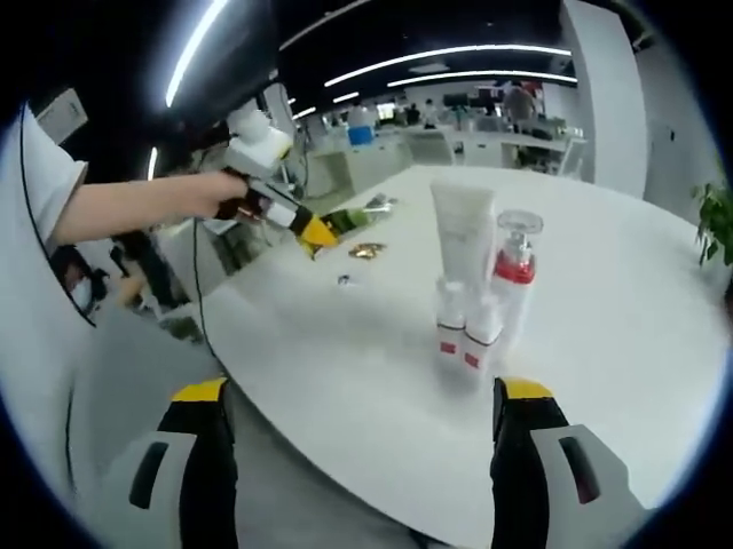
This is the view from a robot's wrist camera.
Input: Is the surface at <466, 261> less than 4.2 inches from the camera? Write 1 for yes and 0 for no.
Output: 0
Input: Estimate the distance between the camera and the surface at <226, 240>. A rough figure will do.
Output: 64 inches
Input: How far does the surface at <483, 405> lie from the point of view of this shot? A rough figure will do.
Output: 8 inches
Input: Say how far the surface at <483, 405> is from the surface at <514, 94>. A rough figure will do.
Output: 190 inches
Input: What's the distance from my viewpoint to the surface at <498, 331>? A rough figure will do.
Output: 7 inches
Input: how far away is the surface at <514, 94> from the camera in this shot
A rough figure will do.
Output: 105 inches
